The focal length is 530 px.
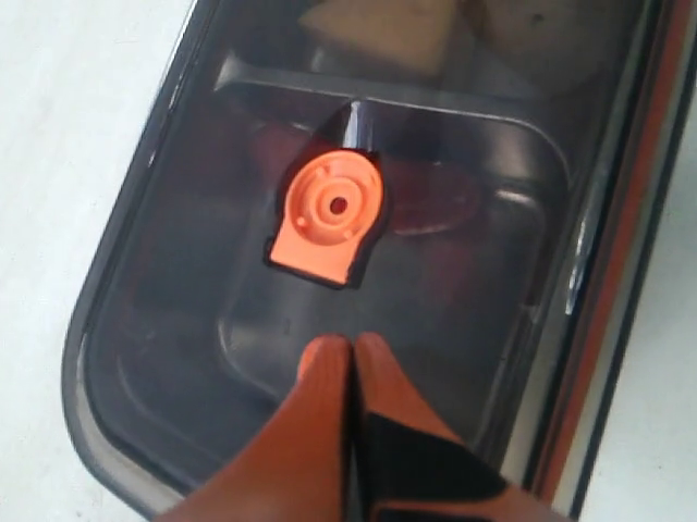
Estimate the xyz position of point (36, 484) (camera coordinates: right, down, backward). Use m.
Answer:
(-0.140, 0.112, -0.244)

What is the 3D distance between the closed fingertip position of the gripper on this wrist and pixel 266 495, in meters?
0.058

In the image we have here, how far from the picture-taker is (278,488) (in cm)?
6.4

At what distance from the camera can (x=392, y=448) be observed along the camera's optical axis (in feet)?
0.244

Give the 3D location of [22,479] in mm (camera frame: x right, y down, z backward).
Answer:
(-149, 111, -248)

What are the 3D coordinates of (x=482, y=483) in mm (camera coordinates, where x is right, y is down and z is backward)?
(16, 30, -66)

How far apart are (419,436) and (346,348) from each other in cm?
3.3

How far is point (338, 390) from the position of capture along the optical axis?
91mm

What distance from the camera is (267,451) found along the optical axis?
0.243 feet

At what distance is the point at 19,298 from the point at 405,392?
255 millimetres

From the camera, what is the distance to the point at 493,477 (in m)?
0.067

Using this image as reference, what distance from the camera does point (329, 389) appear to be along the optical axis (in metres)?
0.092

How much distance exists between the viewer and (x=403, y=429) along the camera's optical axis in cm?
8.0

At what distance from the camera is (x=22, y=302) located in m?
0.273

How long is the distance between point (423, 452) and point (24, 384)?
25.3 centimetres

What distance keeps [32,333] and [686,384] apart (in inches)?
10.78

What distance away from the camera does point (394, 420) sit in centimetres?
8.2
